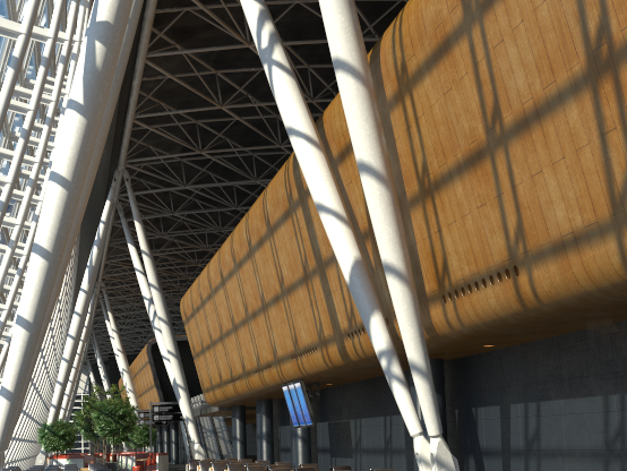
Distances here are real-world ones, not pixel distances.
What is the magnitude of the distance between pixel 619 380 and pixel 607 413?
2.05ft

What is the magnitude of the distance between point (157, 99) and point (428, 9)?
32.4 metres

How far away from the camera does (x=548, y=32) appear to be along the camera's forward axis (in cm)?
1182

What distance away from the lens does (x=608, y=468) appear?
1486cm

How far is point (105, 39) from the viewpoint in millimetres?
15509

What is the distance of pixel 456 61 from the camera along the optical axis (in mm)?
14128

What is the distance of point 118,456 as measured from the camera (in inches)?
1941

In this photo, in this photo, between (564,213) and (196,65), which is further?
(196,65)

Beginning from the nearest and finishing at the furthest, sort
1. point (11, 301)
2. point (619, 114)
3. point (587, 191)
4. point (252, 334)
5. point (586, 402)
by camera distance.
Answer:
point (619, 114) → point (587, 191) → point (586, 402) → point (11, 301) → point (252, 334)

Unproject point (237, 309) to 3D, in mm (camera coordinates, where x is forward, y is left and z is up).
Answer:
(32812, 2524, -2454)

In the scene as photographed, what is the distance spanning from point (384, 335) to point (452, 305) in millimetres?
2655

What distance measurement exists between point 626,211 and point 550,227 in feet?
5.46

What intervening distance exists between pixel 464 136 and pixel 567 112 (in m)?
2.72

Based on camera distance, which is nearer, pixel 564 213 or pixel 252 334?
pixel 564 213

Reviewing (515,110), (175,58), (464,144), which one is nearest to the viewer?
(515,110)

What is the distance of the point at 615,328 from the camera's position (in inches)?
584

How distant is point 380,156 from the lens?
16603mm

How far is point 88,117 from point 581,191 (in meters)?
7.62

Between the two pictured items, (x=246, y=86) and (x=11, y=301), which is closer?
(x=11, y=301)

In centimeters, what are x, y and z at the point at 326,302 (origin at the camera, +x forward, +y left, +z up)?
(2280, -30, -155)

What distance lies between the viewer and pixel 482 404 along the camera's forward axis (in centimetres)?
1940

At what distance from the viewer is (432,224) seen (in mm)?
16121

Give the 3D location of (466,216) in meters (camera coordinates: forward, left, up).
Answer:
(14.88, -2.26, 0.26)
